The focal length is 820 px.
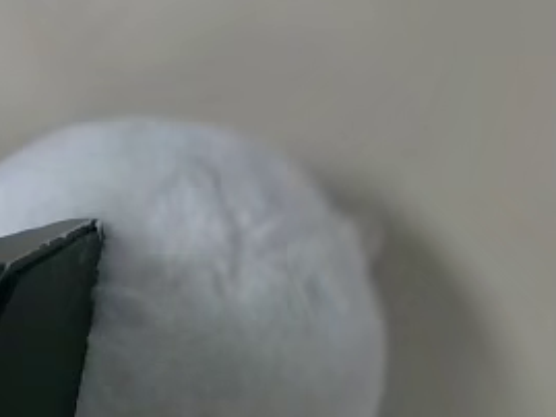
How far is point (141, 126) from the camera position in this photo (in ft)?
0.40

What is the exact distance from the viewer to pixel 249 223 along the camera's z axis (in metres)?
0.11

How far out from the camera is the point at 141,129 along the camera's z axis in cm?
12.0

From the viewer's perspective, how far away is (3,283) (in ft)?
0.25

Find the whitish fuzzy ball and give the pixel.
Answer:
(174, 341)

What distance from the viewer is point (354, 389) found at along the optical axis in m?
0.13

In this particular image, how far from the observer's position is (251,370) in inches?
4.34

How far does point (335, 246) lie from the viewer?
0.12 m

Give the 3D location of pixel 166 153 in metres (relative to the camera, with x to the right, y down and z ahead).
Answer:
(-0.015, -0.008, 0.114)

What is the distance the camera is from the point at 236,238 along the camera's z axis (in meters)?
0.11
